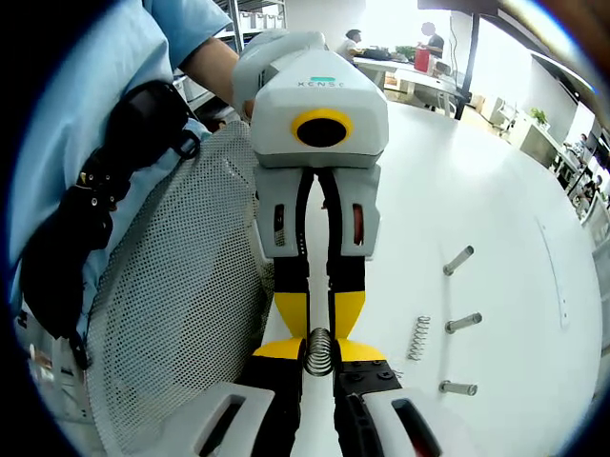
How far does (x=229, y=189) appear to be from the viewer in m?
0.228

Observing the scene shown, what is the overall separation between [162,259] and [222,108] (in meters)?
2.000

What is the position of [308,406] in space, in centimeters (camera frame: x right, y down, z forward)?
(-0.6, 17.3, 16.3)

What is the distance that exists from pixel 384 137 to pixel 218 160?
19.7 centimetres

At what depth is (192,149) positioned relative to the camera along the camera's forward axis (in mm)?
173

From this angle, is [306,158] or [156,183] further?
[156,183]

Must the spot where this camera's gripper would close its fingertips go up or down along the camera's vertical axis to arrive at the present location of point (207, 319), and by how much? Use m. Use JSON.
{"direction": "down", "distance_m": 0.025}

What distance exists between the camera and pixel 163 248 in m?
0.164

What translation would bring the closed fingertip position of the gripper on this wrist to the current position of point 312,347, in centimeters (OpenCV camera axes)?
(-0.5, 0.1, -1.6)

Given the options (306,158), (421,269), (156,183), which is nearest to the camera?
(306,158)

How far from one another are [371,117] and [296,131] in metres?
0.034

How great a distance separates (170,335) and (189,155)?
19.1cm

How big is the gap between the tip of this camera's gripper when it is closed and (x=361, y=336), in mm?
100

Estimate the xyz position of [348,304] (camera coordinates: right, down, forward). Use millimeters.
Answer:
(22, 39, 124)

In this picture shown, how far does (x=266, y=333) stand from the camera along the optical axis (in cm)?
20.8

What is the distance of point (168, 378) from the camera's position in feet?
0.442

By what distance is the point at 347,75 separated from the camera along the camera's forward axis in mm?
65

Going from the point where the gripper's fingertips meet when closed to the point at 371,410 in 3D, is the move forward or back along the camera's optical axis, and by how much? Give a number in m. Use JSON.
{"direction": "back", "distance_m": 0.079}

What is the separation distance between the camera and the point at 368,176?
12.6 cm

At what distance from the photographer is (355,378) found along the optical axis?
6.9 centimetres

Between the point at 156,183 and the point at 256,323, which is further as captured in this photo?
the point at 256,323

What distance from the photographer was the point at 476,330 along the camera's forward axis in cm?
18.4

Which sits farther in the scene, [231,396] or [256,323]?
[256,323]

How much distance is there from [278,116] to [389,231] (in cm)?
23.4

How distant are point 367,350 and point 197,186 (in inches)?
8.76

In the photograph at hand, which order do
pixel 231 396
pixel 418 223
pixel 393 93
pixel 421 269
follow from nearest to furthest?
pixel 231 396 → pixel 421 269 → pixel 418 223 → pixel 393 93

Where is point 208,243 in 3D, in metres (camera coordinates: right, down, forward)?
(-0.120, 0.001, 0.209)
